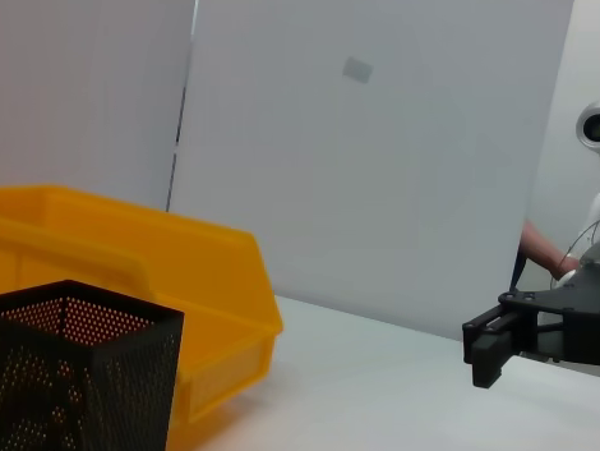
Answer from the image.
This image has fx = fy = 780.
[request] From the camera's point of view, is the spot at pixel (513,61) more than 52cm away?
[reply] yes
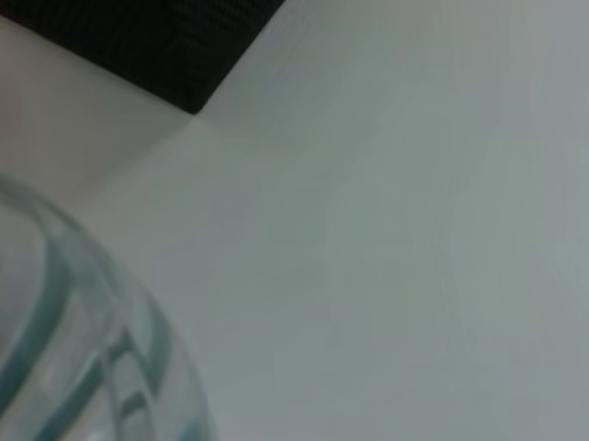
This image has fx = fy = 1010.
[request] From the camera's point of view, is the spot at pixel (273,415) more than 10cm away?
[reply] yes
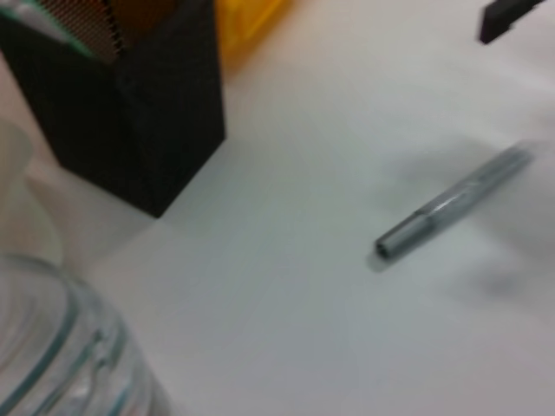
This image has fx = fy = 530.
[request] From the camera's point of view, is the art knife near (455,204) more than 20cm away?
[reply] yes
